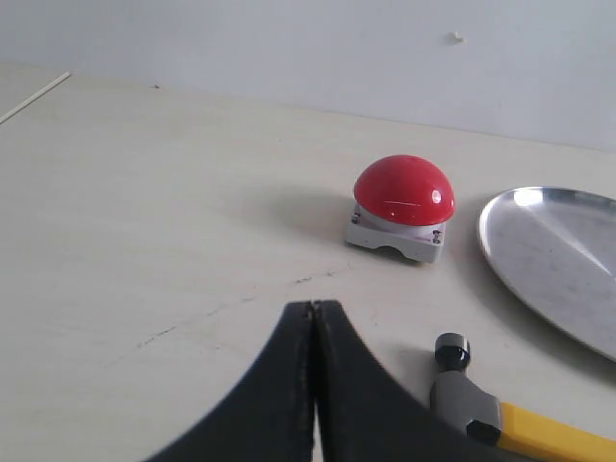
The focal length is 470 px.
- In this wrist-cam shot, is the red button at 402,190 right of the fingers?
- Yep.
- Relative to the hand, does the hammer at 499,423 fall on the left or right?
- Right for the hammer at 499,423.
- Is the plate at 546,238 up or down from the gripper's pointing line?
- In the tool frame, the vertical direction toward the plate at 546,238 is down.
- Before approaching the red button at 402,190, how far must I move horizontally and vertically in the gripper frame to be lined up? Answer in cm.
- Go 8.2 cm to the right and 5.6 cm down.
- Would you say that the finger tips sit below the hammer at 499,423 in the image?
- Nope.
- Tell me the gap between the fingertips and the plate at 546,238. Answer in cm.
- I estimate 43.6 cm.
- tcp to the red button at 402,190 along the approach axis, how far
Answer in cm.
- I'd say 28.9 cm.
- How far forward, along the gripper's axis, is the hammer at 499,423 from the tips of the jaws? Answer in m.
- Still 0.110 m.
